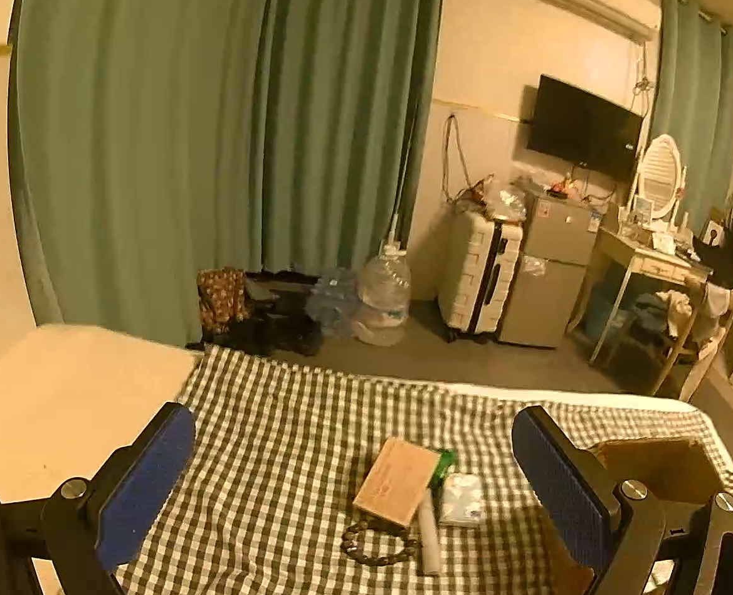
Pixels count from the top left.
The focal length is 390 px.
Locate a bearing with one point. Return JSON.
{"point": null}

Given 200 millimeters, is the spot at pixel (332, 492) nearer the camera than that? Return JSON.
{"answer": false}

What is the distance between the camera and the green checked cloth at (273, 431)? (Unit: mm) Return JSON.
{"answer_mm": 502}

Give me the depth of the spot at pixel (557, 55). (Unit: mm) Return JSON.
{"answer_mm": 1576}

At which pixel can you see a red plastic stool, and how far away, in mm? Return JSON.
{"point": null, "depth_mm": null}

Where in the image do you see the brown flat box, and how far from the camera (in mm)? Return JSON.
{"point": [395, 479], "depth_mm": 424}

